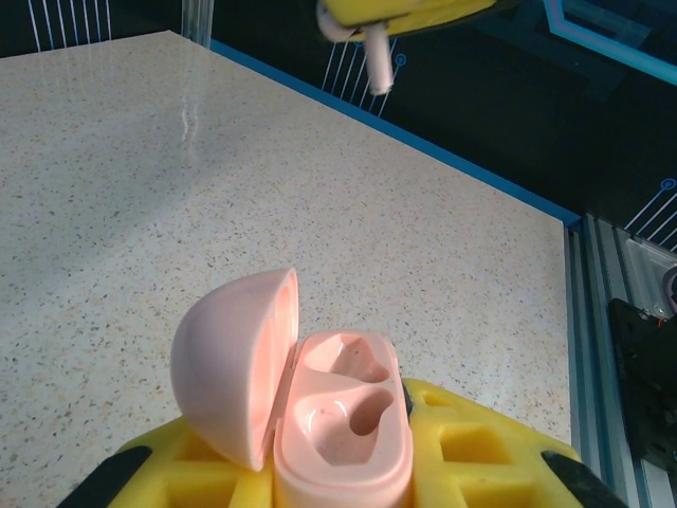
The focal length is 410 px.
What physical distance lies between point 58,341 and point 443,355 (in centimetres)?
28.3

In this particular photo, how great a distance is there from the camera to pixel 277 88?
25.37 inches

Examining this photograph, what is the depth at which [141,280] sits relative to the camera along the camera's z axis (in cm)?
31.2

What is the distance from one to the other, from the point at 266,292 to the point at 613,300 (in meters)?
0.520

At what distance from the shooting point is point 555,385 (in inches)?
14.10

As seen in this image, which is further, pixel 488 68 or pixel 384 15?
pixel 488 68

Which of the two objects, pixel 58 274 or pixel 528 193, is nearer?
pixel 58 274

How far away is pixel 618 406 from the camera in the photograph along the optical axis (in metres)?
0.363

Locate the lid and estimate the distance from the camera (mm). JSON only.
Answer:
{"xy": [239, 360], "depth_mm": 54}

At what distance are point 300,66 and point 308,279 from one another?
0.488 meters

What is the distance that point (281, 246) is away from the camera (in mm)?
387

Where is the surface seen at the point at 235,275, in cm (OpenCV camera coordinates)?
(-8.6, 1.9, 34.3)

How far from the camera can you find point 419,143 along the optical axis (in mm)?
670

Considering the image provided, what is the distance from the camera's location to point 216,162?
1.483ft

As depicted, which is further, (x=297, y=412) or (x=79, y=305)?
(x=79, y=305)

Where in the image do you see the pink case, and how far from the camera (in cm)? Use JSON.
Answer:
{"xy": [318, 433], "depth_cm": 6.4}

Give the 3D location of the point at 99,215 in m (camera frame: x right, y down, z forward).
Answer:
(-0.203, -0.032, 0.348)

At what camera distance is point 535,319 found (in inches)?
16.39

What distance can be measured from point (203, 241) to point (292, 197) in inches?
4.74
